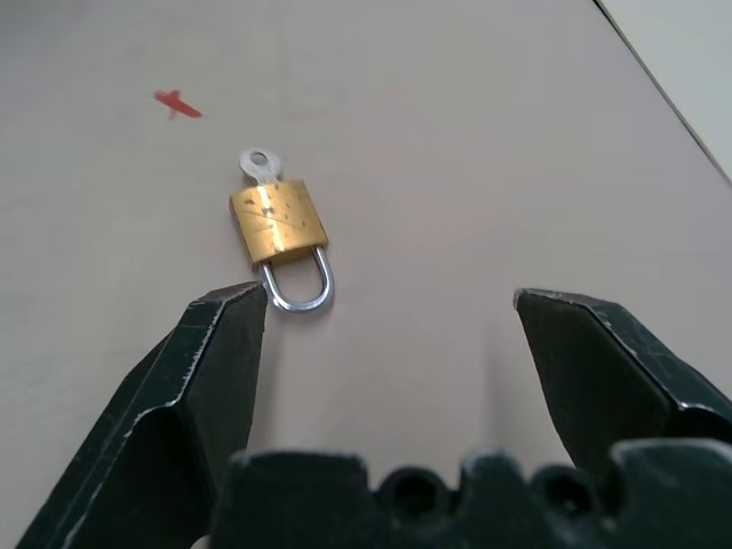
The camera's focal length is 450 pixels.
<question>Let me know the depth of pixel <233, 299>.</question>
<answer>About 8.1 centimetres.</answer>
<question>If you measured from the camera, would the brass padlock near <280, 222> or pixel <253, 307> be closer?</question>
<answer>Pixel <253, 307>.</answer>
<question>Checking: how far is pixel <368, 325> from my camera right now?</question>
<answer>About 13.5 centimetres.</answer>
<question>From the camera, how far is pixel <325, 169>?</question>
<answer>About 15.5 centimetres.</answer>
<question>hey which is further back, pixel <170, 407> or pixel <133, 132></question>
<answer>Pixel <133, 132>.</answer>
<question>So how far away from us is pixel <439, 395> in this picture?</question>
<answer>About 12.9 centimetres.</answer>
